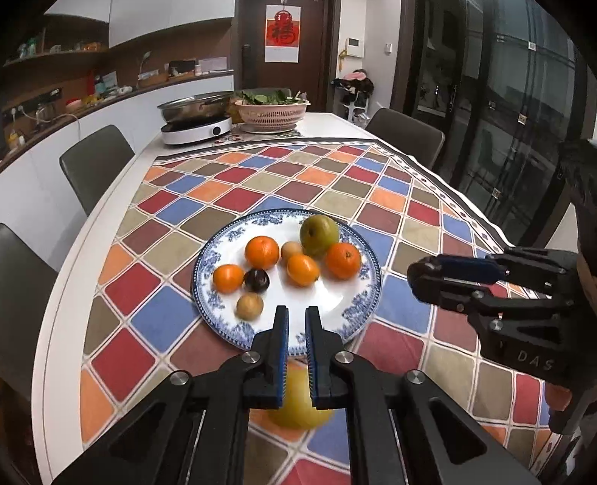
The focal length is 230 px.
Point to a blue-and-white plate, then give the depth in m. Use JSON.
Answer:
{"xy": [338, 299], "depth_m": 0.242}

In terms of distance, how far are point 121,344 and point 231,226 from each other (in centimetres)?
21.0

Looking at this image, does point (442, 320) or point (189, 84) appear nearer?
point (442, 320)

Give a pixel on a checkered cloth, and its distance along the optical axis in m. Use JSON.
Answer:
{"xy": [184, 197], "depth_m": 0.395}

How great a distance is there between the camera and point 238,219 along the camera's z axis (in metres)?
0.321

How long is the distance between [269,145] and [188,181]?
0.264 meters

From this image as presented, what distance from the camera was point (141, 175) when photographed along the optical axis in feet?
1.572

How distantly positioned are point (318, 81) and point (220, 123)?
1913 mm

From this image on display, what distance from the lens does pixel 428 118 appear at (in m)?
1.690

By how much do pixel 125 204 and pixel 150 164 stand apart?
0.709ft

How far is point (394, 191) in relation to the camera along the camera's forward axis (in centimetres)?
44.5

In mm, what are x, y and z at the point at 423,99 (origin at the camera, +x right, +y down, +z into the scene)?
(1375, -1594, 1937)

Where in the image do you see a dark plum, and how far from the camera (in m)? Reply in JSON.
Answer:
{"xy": [257, 281], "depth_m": 0.231}

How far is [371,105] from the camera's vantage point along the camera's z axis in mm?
1827

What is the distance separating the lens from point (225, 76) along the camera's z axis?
1384 mm

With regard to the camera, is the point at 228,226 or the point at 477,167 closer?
the point at 228,226

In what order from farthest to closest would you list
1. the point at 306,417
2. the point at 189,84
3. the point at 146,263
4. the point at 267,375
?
the point at 189,84 > the point at 146,263 > the point at 306,417 > the point at 267,375

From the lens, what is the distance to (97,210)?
14.46 inches

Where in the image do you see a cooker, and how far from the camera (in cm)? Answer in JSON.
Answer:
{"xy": [196, 125], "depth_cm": 59.9}

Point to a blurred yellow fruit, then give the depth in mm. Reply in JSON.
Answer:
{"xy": [298, 405], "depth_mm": 132}

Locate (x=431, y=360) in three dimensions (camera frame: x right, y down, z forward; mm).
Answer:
(138, 120, 188)

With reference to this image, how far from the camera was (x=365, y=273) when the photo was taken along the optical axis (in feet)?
0.854

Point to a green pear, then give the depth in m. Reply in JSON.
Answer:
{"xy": [319, 230], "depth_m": 0.267}
